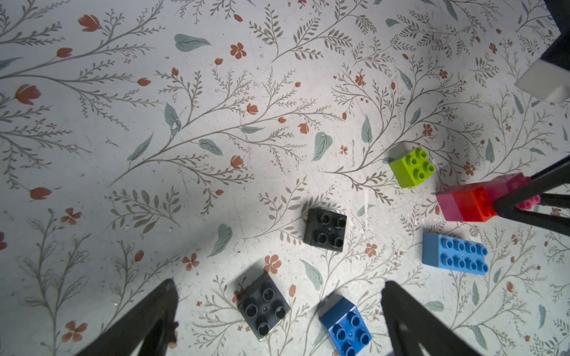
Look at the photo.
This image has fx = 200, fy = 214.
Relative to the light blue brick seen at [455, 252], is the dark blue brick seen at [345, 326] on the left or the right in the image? left
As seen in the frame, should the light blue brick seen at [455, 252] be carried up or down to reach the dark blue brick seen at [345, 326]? down
